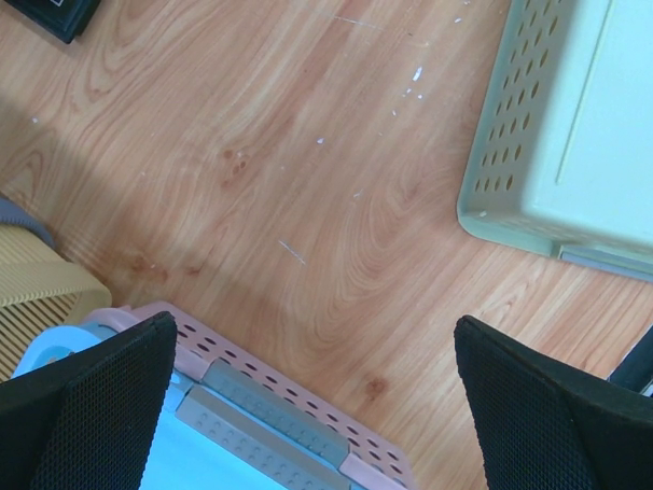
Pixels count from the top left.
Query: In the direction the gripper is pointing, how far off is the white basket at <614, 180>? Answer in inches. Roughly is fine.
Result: approximately 3 inches
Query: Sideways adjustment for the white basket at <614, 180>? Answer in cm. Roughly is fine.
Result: right: 13 centimeters
